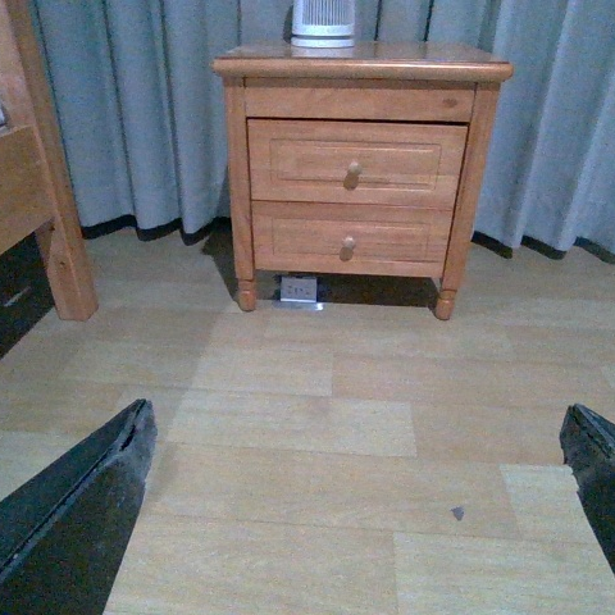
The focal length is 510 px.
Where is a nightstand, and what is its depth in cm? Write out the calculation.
Position in the image: (358, 144)
Opposite edges: (229, 172), (481, 182)
Size in the image = √((481 - 229)² + (182 - 172)²) = 252 px
True size ≈ 43.5 cm
Distance from the camera = focal length × true size / size in the image = 510 × 43.5 / 252 = 88.0 cm
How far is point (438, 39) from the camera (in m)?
1.02
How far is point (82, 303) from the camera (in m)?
1.03
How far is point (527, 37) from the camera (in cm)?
101.9
